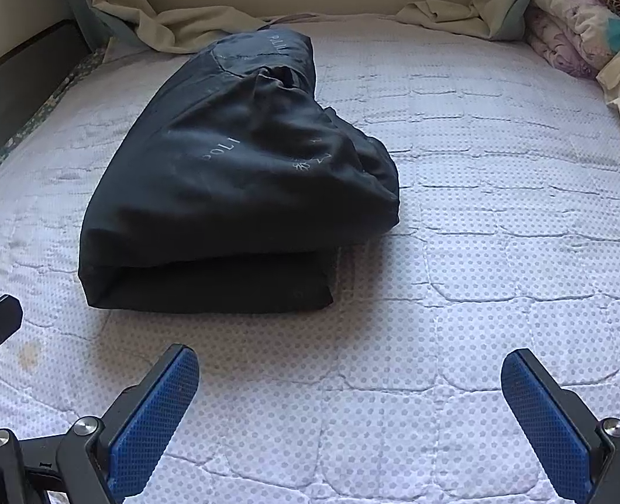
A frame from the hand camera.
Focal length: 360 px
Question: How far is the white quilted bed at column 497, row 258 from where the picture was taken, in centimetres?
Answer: 29.8 cm.

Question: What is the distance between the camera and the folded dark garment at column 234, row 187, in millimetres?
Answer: 255 mm.

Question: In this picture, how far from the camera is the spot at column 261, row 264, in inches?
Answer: 11.1 in.

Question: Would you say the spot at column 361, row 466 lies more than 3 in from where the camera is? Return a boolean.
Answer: True

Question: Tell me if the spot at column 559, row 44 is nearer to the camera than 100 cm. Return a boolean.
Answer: True

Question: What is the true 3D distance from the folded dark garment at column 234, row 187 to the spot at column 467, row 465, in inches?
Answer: 10.0 in.

